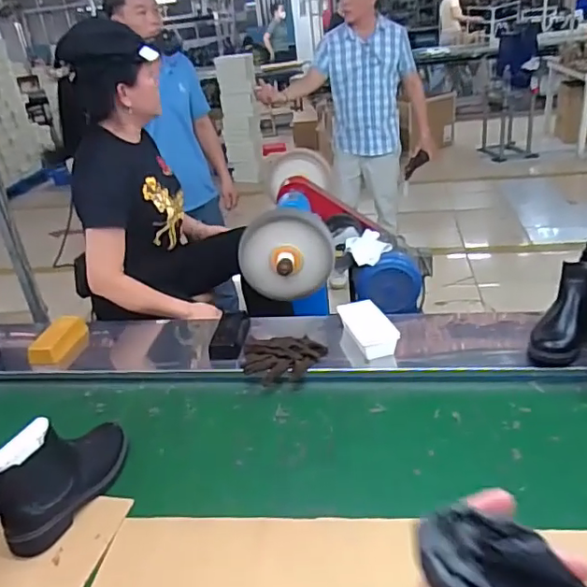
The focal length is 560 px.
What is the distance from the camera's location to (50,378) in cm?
133.7

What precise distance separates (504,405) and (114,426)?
0.71 m

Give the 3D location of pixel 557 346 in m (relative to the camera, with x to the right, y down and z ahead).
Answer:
(0.507, 0.101, 1.070)

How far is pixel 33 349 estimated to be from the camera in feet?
4.17

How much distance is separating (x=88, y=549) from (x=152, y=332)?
720 millimetres

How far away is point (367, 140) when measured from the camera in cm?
281.5

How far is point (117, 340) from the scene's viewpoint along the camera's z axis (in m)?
1.49

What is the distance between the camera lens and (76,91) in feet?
4.56

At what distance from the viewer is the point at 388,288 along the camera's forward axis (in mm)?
1796

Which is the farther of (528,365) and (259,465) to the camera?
(528,365)

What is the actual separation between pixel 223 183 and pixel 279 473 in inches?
68.84

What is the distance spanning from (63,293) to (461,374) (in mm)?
1583

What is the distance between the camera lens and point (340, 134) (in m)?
2.84

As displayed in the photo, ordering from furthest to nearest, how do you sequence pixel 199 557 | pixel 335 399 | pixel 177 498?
pixel 335 399
pixel 177 498
pixel 199 557

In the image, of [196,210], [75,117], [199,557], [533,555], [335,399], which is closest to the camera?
[533,555]

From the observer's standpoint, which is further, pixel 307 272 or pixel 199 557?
pixel 307 272

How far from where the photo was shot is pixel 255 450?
1.00 metres

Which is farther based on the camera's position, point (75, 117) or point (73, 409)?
point (75, 117)

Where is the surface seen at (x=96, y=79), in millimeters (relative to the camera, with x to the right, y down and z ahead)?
(-483, -525, 1369)

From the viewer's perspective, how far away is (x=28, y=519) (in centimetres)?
81.7

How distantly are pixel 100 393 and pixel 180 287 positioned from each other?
0.53 metres

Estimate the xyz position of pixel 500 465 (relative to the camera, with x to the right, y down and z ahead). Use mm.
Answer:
(336, 278, 905)

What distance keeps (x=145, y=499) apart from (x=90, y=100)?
987 mm
